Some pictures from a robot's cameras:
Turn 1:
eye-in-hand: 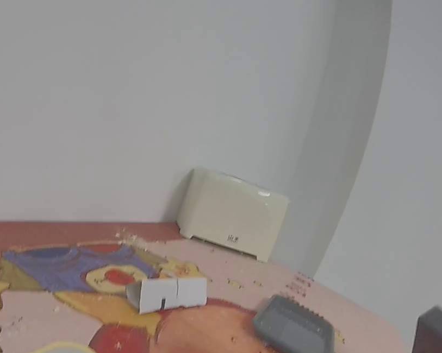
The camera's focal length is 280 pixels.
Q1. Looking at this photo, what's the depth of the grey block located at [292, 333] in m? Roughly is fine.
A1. 0.35

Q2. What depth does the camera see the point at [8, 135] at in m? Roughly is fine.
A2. 0.30

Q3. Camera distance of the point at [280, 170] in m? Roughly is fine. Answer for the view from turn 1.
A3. 1.19

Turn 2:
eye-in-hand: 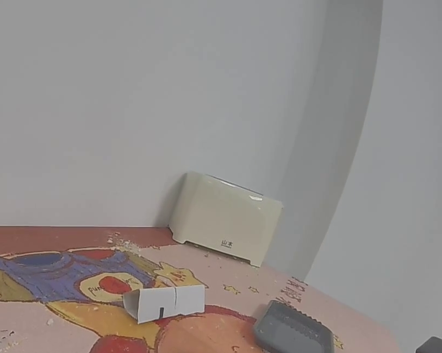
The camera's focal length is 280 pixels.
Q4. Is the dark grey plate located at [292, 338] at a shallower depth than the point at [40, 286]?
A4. No

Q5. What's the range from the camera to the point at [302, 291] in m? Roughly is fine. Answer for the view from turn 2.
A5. 0.61

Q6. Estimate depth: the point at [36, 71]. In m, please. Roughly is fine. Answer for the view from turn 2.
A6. 0.31

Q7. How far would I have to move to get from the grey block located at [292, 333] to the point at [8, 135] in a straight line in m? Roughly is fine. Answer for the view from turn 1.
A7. 0.46

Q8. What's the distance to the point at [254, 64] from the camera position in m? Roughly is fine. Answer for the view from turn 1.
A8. 0.82

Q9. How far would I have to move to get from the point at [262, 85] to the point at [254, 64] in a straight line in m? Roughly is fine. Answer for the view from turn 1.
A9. 0.08

